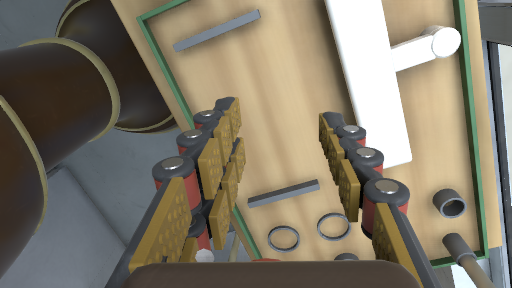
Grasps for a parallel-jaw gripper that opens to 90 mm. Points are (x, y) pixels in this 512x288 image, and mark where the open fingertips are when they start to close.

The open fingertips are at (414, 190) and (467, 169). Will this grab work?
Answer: No

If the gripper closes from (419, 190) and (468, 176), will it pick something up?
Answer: No

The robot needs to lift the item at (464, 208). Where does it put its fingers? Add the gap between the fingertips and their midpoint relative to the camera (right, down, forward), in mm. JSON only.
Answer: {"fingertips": [[427, 211], [467, 188]], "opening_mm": 51, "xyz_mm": [226, 67, 361]}

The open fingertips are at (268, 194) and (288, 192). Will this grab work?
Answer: No

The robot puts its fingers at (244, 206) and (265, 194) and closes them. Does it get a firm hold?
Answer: No

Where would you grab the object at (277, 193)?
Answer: [[278, 181], [287, 202]]

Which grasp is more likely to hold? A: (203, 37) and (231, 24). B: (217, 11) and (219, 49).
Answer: B

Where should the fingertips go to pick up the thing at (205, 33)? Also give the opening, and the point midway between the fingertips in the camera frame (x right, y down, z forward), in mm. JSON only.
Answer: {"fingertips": [[210, 15], [223, 46]], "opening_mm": 31, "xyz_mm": [-38, -111, 299]}

